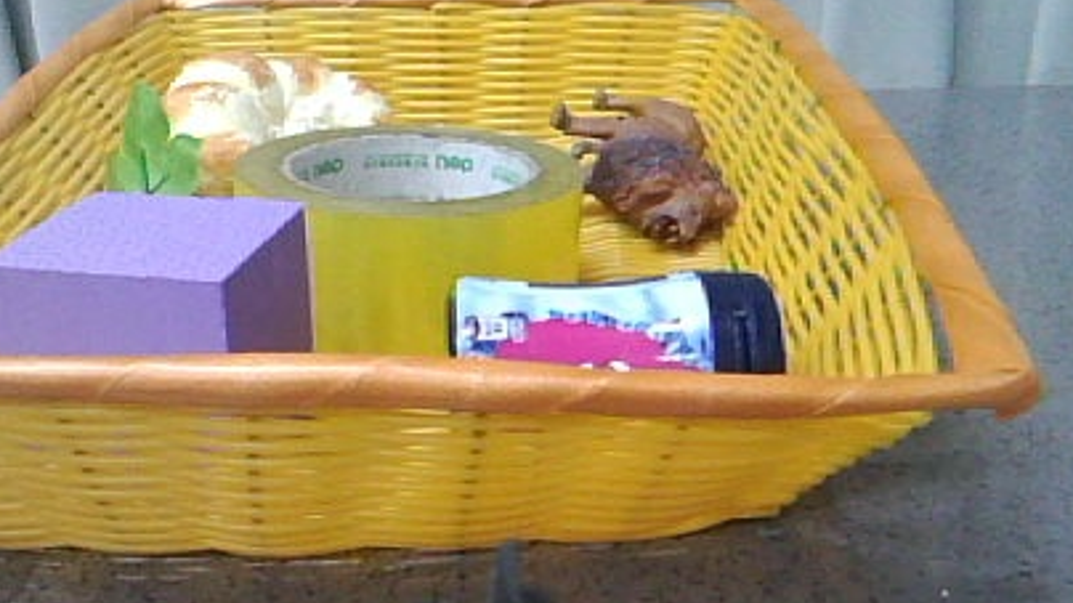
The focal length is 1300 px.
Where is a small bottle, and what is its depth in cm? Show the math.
Pixel: (617, 322)
Opposite edges: (450, 322), (782, 322)
Size in the image = 782 - 450 = 332 px
Actual size ≈ 7.8 cm
Depth = focal length * actual size / size in the image = 1300 * 7.8 / 332 = 30.5 cm
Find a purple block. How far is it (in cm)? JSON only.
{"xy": [150, 277], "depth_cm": 29.2}
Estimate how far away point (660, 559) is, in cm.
30.6
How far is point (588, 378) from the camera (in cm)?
25.0
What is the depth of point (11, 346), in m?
0.306
